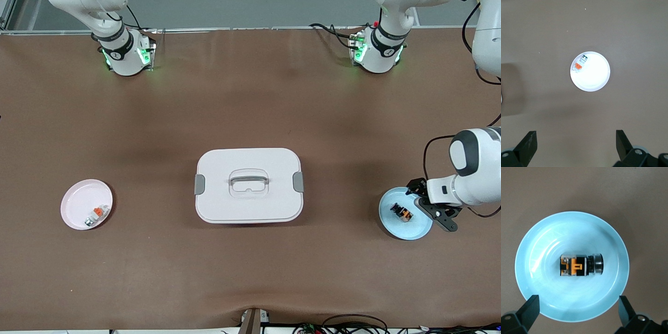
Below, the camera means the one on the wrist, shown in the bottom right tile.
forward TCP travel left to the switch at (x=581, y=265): 4.0 cm.
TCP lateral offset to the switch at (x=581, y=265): 0.2 cm right.
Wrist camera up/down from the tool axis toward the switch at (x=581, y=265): Up.
